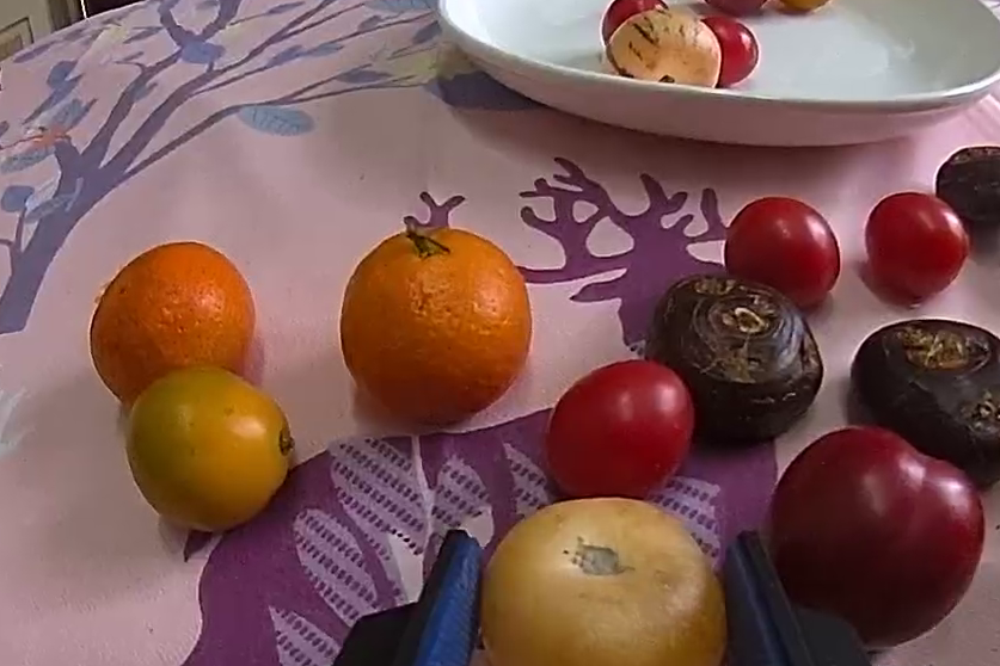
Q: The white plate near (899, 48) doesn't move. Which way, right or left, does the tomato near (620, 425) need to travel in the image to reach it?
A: right
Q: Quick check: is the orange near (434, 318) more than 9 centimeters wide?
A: no
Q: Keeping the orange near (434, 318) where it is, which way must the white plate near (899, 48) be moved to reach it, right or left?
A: left
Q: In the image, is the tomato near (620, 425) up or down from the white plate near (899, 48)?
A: down
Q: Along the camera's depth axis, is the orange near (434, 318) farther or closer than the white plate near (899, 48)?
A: closer
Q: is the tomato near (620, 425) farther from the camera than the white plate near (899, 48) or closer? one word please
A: closer
